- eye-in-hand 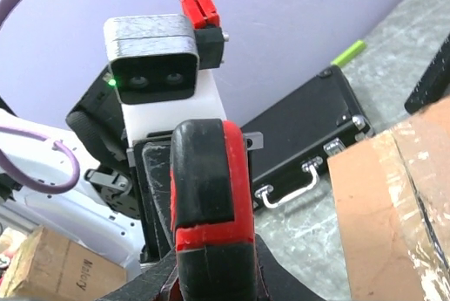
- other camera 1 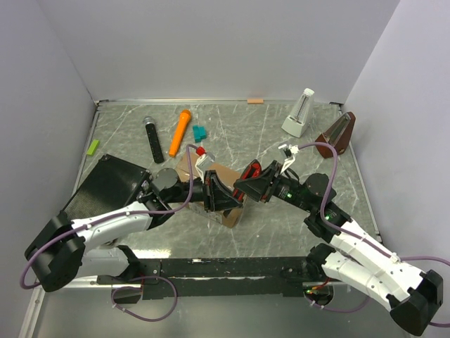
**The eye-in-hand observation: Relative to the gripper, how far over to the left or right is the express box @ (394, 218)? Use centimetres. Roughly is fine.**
16 centimeters to the right

